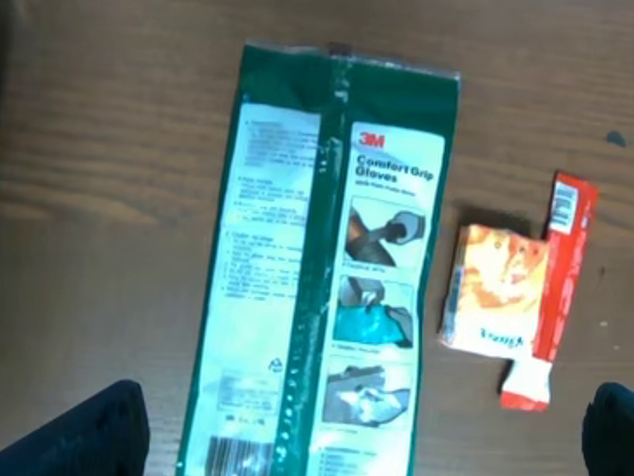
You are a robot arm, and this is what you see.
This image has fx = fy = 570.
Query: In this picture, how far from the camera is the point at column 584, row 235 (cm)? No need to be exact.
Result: approx. 36 cm
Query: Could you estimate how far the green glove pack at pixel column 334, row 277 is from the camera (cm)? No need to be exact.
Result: approx. 34 cm
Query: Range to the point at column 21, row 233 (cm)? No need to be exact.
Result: approx. 34 cm
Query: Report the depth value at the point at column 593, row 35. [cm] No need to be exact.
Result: approx. 38 cm
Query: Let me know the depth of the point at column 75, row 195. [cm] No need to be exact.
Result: approx. 34 cm
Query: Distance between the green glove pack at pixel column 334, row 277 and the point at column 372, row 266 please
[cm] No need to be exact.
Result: approx. 2 cm
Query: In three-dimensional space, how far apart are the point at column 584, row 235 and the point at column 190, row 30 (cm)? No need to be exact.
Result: approx. 29 cm
